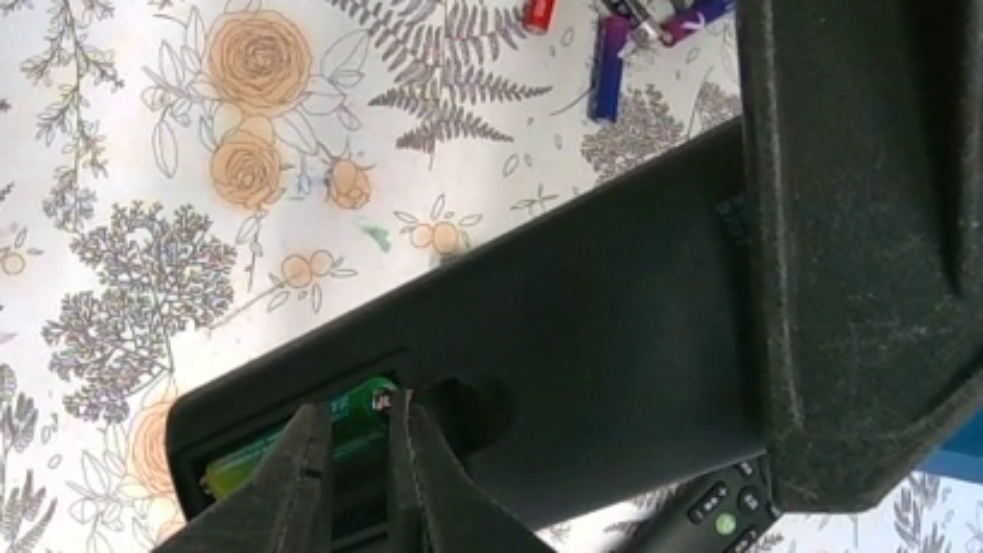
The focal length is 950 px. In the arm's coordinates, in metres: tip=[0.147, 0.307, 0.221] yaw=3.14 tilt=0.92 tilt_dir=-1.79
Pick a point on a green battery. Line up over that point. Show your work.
Green battery: at (359, 412)
Going straight down, the gripper lands at: (350, 419)
Offset right in the picture ≈ 0.001 m
Offset up in the picture ≈ 0.001 m
Picture right, in the arm's axes = (cos(yaw), sin(yaw)) = (cos(3.14), sin(3.14)) = (-1.000, 0.002)
Picture up, in the arm's axes = (-sin(yaw), cos(yaw)) = (-0.002, -1.000)
Move = offset right × picture right + offset up × picture up = 0.001 × (-1.000, 0.002) + 0.001 × (-0.002, -1.000) = (-0.001, -0.001) m
Target = tip + move = (0.147, 0.307) + (-0.001, -0.001) = (0.146, 0.306) m
Distance to move = √((-0.001)² + (-0.001)²) = 0.001 m
Lined up already (within 0.02 m)? 0.001 < 0.02, so yes
